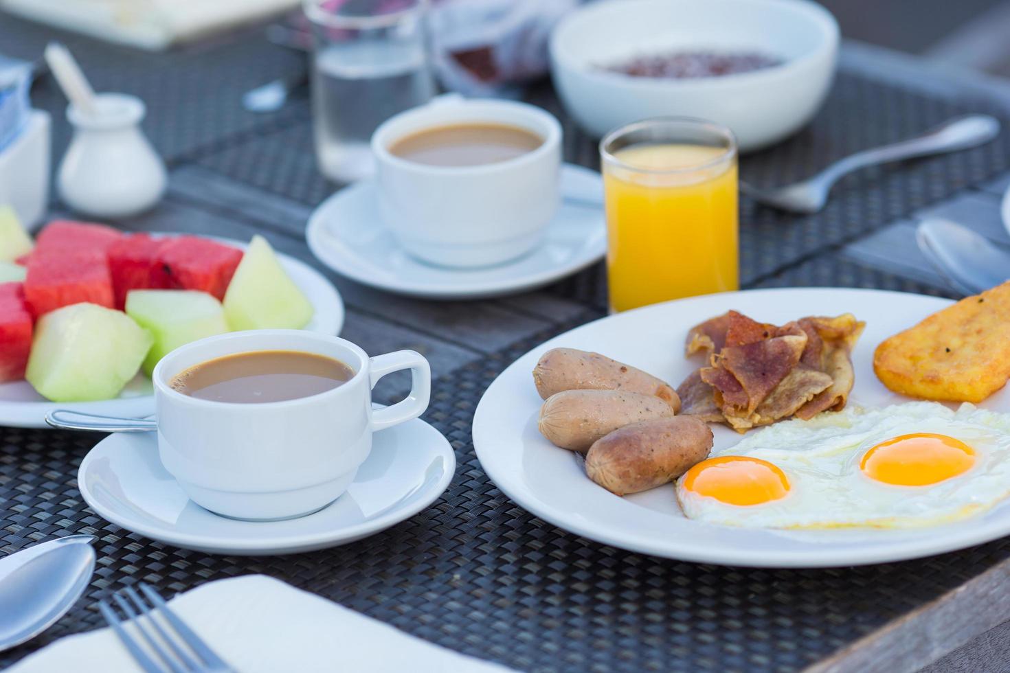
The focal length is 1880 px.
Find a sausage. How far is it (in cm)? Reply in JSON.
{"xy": [596, 375], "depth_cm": 78.0}
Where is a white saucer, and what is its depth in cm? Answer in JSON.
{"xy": [198, 529], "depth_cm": 73.0}
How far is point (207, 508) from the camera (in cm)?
73.8
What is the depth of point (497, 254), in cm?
94.6
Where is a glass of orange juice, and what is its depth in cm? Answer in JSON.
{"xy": [668, 210], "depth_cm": 87.8}
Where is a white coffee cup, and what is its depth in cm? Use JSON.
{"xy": [277, 431], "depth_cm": 71.4}
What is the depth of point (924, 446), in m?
0.738
